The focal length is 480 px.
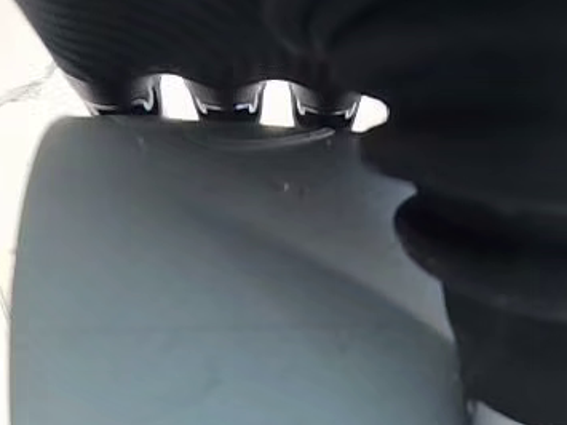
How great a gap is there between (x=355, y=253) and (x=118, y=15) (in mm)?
50

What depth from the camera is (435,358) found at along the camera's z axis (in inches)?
2.93

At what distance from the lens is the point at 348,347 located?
75 millimetres

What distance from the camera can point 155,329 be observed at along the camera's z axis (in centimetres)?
7.7

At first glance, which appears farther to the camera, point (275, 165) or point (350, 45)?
point (275, 165)

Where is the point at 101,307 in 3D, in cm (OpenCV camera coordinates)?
(-2.8, 1.5, 7.8)

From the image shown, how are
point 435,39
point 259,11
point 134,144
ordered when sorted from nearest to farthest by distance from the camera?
point 435,39
point 259,11
point 134,144

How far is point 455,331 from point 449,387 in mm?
13

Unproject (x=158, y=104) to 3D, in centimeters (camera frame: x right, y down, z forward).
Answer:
(-2.5, -2.2, 10.7)

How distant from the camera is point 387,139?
0.07 meters

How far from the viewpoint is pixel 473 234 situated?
0.191 feet

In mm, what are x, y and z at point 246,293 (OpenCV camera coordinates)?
(-6, 13, 78)

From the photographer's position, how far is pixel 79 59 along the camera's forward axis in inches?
3.69

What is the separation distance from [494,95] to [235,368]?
0.05 m

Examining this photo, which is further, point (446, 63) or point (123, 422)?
point (123, 422)

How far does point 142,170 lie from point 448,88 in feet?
0.18

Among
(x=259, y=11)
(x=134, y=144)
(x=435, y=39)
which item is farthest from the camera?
(x=134, y=144)

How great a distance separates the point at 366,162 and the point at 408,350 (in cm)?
3.1

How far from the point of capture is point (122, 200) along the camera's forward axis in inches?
3.38

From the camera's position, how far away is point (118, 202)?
86 millimetres

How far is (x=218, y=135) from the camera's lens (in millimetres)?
99

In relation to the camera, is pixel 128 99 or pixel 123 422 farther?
pixel 128 99
